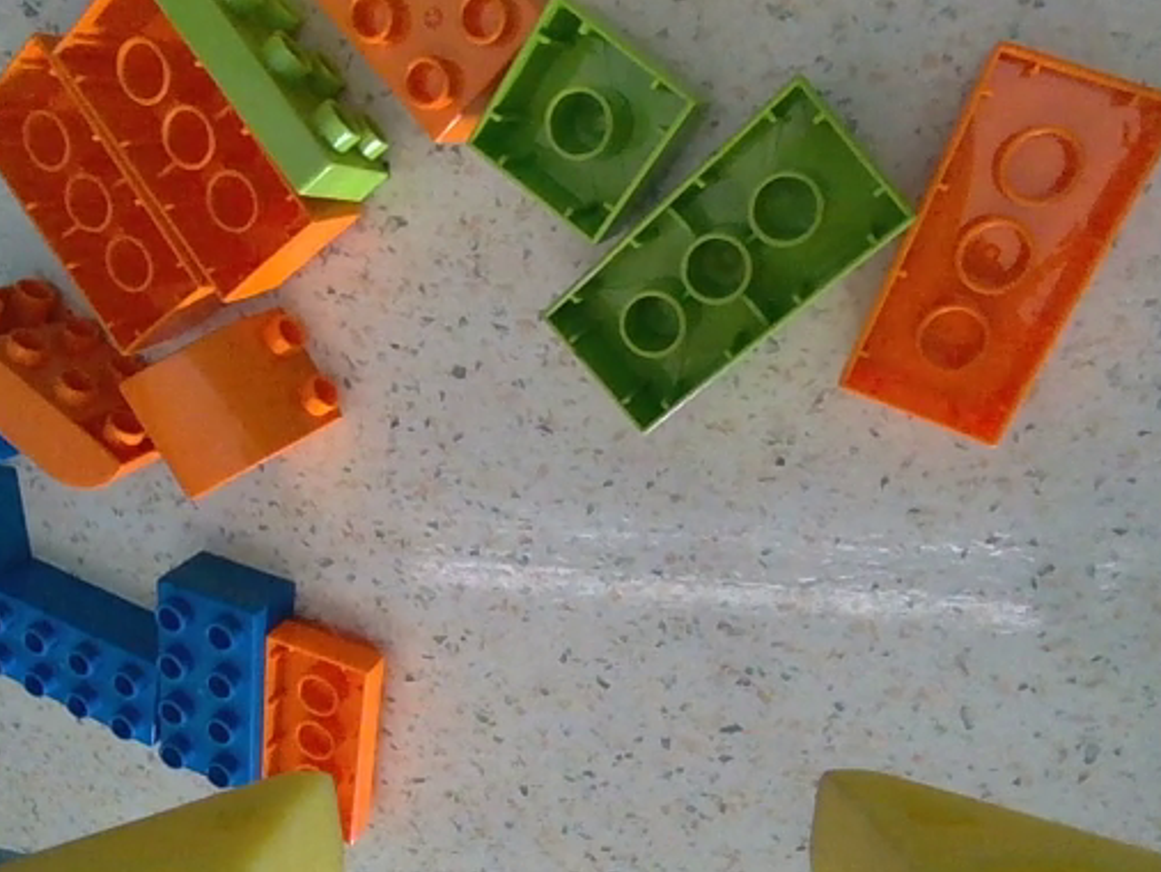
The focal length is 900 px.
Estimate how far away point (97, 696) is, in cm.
26.4
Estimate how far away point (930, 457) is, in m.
0.186
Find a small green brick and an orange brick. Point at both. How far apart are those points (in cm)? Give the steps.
Small green brick: at (232, 24), depth ≈ 16.8 cm
Orange brick: at (1058, 141), depth ≈ 15.2 cm
Offset across the image ≈ 14.9 cm
Depth offset = 16.8 − 15.2 = 1.6 cm
Total distance = √(offset across the image² + depth offset²) = √(14.9² + 1.6²) = 15.0 cm
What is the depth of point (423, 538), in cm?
23.3
